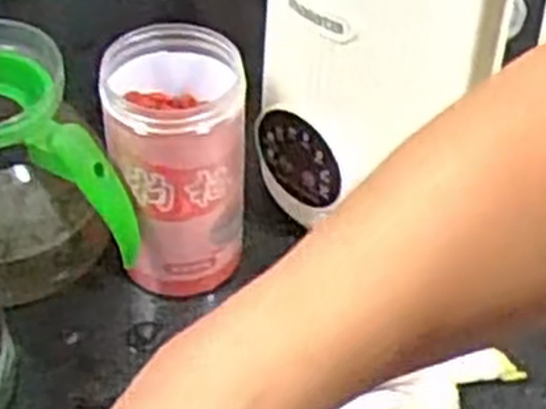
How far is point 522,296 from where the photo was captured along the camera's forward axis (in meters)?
0.332

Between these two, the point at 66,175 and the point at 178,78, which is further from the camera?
the point at 178,78

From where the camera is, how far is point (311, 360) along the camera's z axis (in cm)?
31.0

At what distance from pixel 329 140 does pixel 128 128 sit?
0.122 m

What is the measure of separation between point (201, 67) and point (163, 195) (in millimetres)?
94

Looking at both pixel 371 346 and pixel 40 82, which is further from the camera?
pixel 40 82

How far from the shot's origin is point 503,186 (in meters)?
0.315

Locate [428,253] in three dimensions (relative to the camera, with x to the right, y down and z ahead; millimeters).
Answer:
(48, 15, 314)

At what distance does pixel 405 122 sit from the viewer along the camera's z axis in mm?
591

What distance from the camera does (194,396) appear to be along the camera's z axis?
0.316 m

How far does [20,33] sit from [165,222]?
14.5cm

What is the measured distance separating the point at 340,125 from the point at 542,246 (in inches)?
10.77

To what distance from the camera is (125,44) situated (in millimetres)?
575

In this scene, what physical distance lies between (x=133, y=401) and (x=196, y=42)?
30.1cm

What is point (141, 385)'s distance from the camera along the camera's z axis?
13.24 inches

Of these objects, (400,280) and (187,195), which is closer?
(400,280)

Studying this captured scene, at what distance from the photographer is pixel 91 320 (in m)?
0.640

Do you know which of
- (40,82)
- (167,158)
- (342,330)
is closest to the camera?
(342,330)

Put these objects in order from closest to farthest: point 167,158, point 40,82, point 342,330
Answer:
point 342,330
point 167,158
point 40,82

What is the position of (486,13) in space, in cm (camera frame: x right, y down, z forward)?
(11.5, -10.3, 55.5)

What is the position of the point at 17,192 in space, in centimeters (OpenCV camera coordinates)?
(-14.9, -0.7, 58.5)

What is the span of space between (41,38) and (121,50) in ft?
0.207

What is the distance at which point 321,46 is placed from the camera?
560mm
